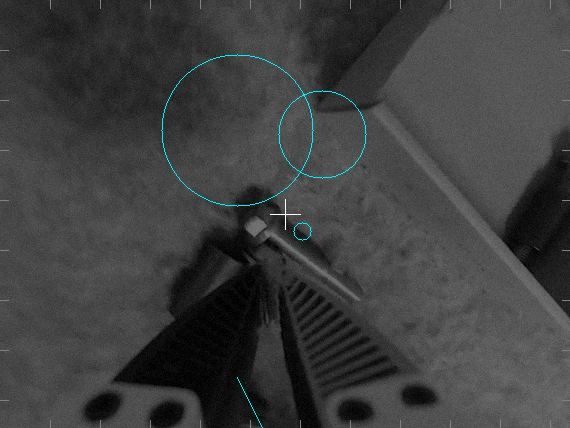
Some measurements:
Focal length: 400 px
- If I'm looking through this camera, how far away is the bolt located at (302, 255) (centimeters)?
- 18.7 centimeters
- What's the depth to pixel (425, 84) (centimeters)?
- 19.7 centimeters
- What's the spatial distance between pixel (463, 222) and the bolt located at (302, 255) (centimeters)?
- 7.0 centimeters
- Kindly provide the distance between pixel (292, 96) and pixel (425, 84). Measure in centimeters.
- 7.0 centimeters
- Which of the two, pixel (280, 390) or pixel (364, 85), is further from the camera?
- pixel (280, 390)
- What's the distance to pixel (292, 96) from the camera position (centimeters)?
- 17.5 centimeters
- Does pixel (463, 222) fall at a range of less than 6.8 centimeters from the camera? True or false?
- false
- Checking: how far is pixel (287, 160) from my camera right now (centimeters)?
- 17.9 centimeters
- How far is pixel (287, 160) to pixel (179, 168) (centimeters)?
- 4.7 centimeters
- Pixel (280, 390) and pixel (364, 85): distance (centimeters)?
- 14.9 centimeters
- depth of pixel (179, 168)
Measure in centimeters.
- 16.5 centimeters
